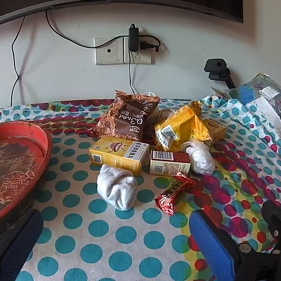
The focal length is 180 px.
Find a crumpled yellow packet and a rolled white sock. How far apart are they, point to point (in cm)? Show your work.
Crumpled yellow packet: pixel (180, 128), depth ≈ 28.7 cm
Rolled white sock: pixel (119, 187), depth ≈ 21.5 cm
Offset in the image plane ≈ 13.6 cm
Depth offset = 28.7 - 21.5 = 7.2 cm
Total distance = √(offset in the image plane² + depth offset²) = √(13.6² + 7.2²) = 15.4 cm
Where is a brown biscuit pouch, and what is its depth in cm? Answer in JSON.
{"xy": [128, 121], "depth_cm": 33.3}
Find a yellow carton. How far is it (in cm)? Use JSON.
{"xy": [119, 155], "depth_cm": 27.2}
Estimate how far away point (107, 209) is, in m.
0.23
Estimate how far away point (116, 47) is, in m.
0.46
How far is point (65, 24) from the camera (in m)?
0.41
